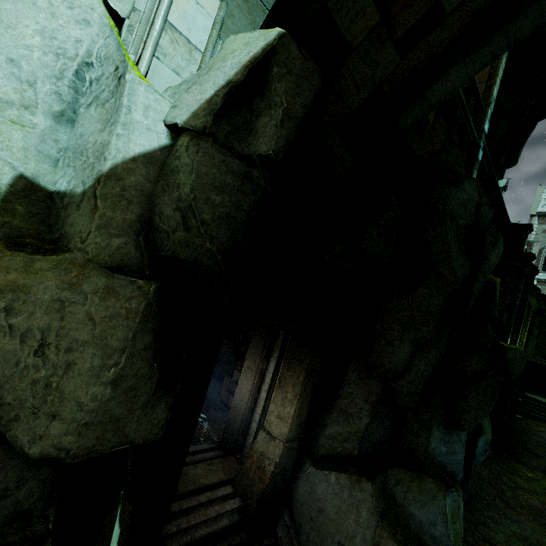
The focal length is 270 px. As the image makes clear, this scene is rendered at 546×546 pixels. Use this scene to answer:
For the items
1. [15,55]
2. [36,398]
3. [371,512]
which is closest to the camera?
[36,398]

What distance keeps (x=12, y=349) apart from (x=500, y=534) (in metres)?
12.7

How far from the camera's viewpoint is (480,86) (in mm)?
10062

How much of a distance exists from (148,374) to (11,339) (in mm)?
1018

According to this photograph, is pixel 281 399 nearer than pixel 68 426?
No

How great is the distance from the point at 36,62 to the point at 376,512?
753cm

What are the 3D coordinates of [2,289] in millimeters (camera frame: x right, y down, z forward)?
(-2004, 123, 2020)

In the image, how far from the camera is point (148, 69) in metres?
2.68

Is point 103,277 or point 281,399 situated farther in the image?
point 281,399

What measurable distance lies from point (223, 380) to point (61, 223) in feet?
28.3

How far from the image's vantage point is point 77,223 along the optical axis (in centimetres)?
232

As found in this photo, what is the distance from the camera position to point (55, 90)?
2.38m

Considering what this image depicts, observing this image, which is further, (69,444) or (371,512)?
(371,512)

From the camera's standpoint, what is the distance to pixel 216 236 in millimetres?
2348

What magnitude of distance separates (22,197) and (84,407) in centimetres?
179

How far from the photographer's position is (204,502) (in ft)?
16.0

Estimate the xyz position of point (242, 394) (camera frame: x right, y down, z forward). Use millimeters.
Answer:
(-728, 2921, 6559)

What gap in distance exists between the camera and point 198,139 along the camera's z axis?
2.38m

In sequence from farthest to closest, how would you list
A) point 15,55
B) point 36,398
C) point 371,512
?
1. point 371,512
2. point 15,55
3. point 36,398

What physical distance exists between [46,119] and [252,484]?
626 centimetres

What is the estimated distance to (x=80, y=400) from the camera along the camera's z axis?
2.15 m

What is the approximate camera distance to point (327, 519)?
502 centimetres

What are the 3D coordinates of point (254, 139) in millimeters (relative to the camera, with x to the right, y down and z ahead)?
(-165, -1203, 2459)
